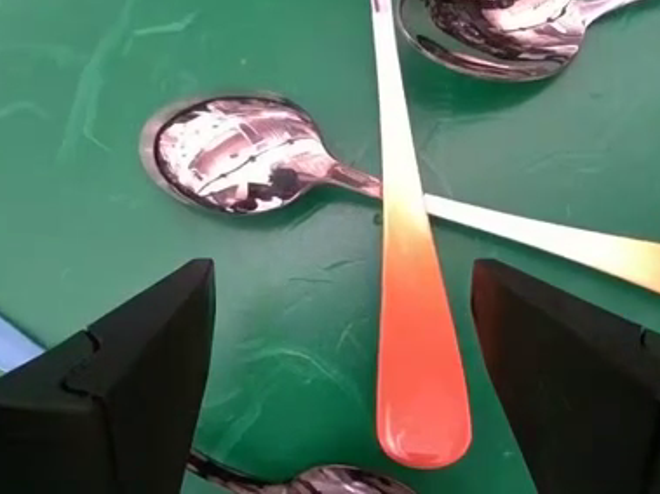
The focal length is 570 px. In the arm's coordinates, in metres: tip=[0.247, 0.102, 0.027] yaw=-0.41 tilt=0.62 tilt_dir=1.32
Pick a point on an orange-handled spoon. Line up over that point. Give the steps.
Orange-handled spoon: at (422, 423)
Going straight down, the gripper lands at: (347, 294)
Offset right in the image ~ 0.014 m
Offset up in the image ~ -0.028 m
Image right, in the arm's axes = (cos(yaw), sin(yaw)) = (cos(-0.41), sin(-0.41)) = (0.917, -0.399)
Image up, in the arm's axes = (-sin(yaw), cos(yaw)) = (0.399, 0.917)
Move = offset right * image right + offset up * image up = 0.014 * (0.917, -0.399) + (-0.028) * (0.399, 0.917) = (0.002, -0.031) m
Target = tip + move = (0.247, 0.102) + (0.002, -0.031) = (0.249, 0.071) m
Length of the move = sqrt(0.002**2 + (-0.031)**2) = 0.031 m
Already lined up (within 0.02 m)? 0.031 >= 0.02, so no
